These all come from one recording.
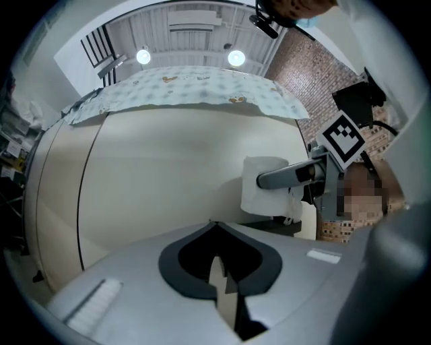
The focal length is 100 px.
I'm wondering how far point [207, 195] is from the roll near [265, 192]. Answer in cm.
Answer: 14.0
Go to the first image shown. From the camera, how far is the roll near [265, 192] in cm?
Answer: 15.0
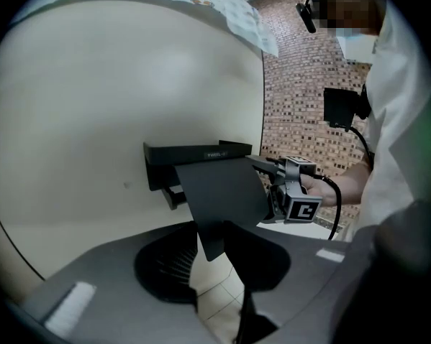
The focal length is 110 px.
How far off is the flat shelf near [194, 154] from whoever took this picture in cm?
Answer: 11.9
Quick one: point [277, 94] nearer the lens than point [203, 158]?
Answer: Nope
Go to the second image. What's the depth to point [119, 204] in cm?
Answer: 16.0
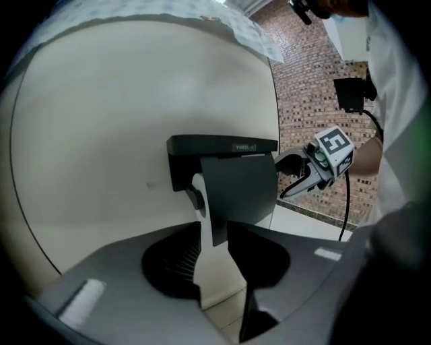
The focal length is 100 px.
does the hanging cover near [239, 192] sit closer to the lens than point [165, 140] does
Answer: Yep
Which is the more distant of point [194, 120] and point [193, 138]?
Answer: point [194, 120]
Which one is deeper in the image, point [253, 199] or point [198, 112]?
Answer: point [198, 112]
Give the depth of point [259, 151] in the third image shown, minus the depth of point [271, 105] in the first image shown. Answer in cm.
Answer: -23.2
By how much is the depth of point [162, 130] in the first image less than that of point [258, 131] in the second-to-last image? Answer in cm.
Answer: 8.2
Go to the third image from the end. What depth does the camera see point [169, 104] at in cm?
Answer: 32.2
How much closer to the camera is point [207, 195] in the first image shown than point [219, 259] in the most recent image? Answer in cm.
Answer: 4.4
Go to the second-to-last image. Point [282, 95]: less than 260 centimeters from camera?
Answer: Yep
